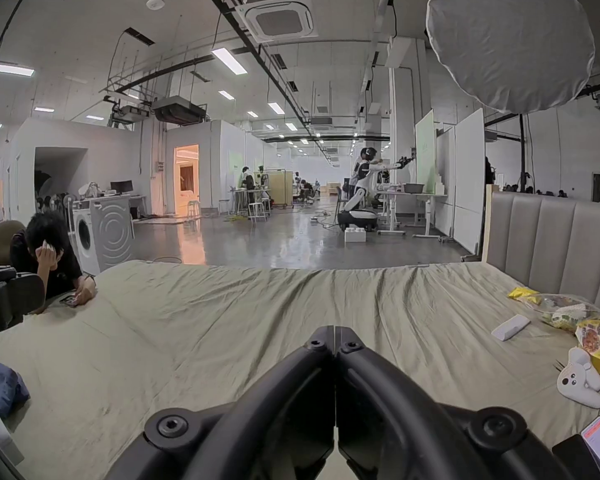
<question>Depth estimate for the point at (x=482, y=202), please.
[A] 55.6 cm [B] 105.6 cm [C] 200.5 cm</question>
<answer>C</answer>
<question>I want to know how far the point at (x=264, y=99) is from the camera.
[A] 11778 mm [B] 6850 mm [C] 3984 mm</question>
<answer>B</answer>
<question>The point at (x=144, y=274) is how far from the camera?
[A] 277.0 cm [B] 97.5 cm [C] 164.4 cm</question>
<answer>B</answer>
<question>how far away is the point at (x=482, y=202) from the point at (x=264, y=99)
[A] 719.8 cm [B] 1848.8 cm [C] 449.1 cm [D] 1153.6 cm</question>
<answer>A</answer>
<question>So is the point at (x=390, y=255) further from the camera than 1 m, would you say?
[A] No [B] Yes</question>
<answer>B</answer>
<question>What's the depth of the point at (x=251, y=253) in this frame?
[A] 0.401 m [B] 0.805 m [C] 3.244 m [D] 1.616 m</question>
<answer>C</answer>
